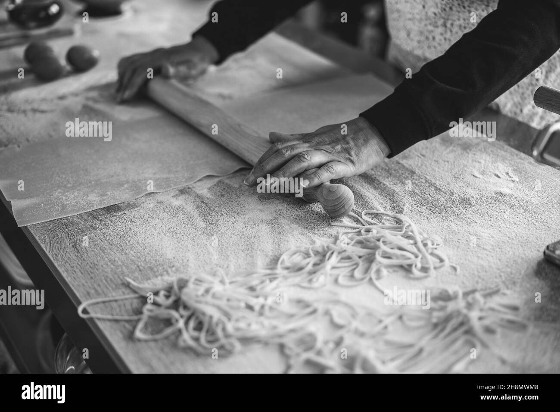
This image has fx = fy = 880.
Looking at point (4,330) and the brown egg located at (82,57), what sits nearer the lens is point (4,330).
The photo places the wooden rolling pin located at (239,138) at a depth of 46.9 inches.
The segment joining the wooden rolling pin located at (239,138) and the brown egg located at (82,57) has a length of 16.2 inches.
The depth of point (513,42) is 43.2 inches.
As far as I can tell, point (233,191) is 44.4 inches from the camera.
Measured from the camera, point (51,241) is 40.7 inches away.
